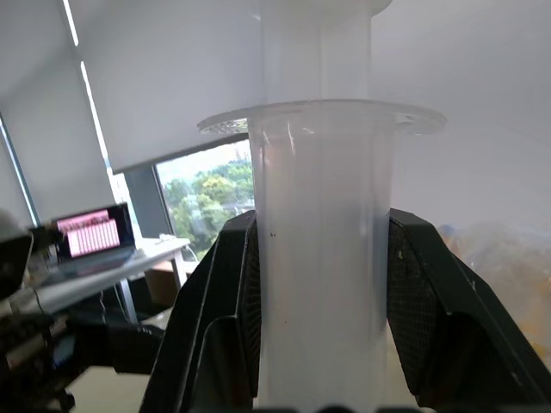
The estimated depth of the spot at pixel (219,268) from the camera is 7.1 centimetres.
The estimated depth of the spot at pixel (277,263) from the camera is 8.4 centimetres.
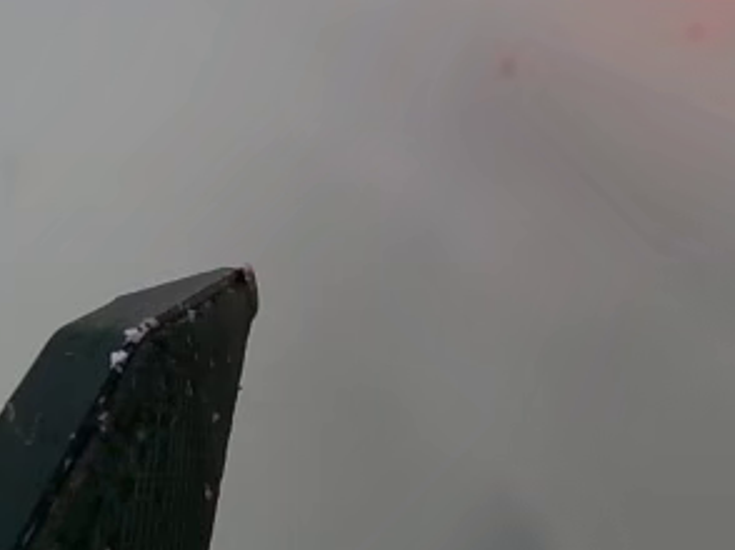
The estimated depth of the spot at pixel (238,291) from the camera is 10.0 centimetres.
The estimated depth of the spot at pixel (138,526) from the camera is 7.4 centimetres.
